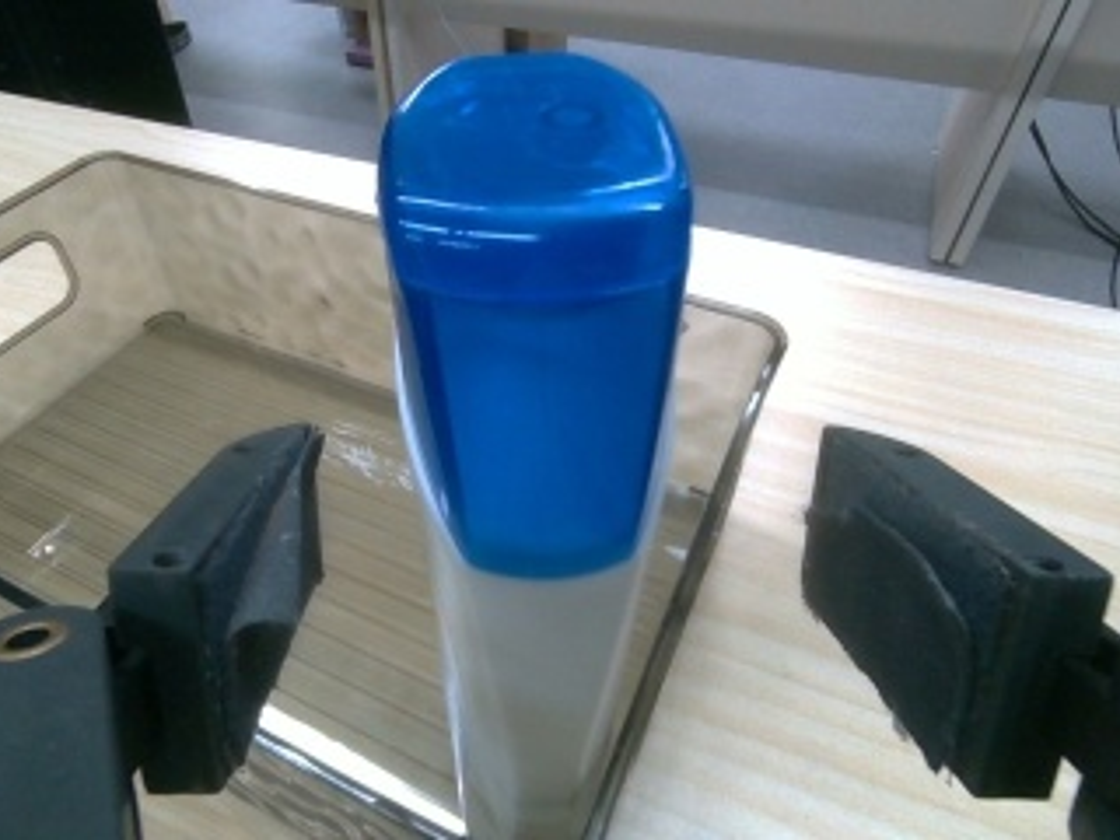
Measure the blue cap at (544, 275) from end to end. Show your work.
Physical size ≈ 6.1 cm
Endpoints: (516, 56), (584, 573)
Apparent size = √((584 − 516)² + (573 − 56)²) = 521 px
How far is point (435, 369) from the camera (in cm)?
7.4
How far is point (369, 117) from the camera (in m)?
2.04
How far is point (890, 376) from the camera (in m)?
0.31
